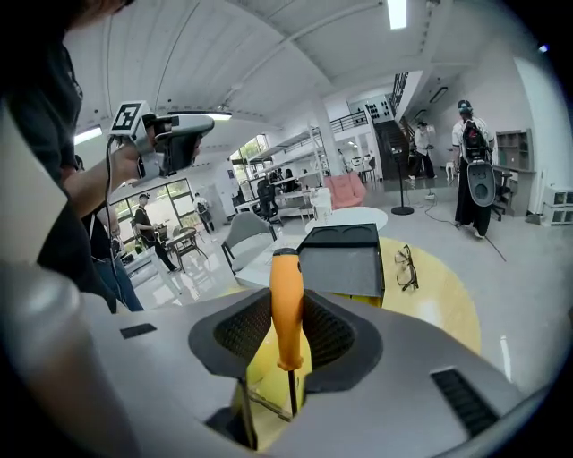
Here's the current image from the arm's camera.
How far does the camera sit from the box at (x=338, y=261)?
About 27.6 centimeters
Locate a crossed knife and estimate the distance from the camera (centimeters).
No crossed knife in view
